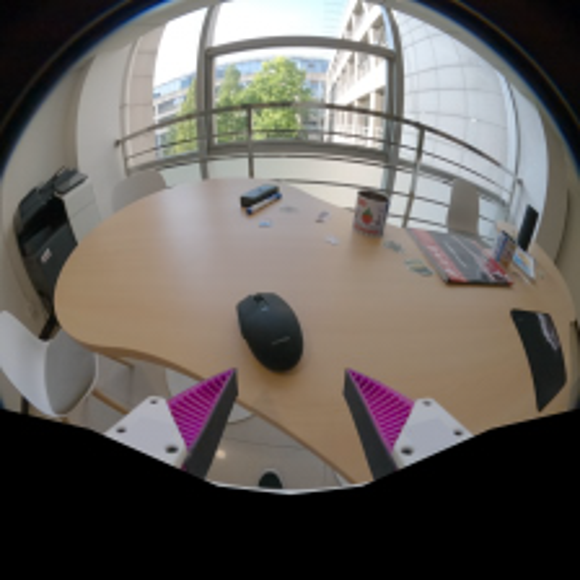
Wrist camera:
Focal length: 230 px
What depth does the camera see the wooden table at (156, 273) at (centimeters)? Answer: About 35.7 centimeters.
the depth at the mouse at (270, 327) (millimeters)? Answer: Around 231 millimeters.
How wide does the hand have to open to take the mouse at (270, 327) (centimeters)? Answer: Approximately 5.8 centimeters.
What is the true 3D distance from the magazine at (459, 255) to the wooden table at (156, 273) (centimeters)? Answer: Straight line: 64.5 centimeters.
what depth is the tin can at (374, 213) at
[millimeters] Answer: Roughly 421 millimeters from the viewpoint.
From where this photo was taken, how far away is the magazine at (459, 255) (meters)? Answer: It's about 0.418 meters away.
